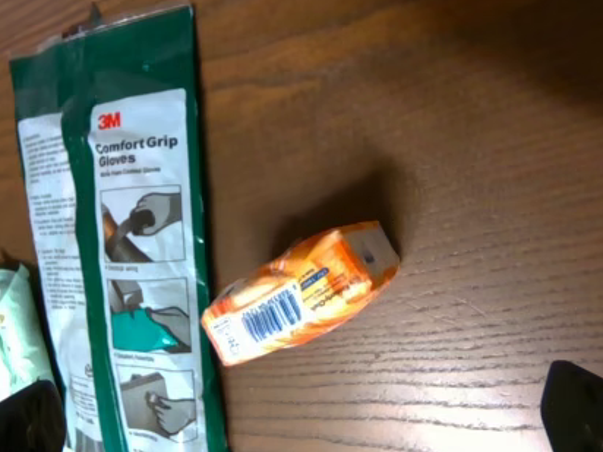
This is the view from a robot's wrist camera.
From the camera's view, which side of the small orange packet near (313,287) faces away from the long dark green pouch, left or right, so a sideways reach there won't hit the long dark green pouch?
right
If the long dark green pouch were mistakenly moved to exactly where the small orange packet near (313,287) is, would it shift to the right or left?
right
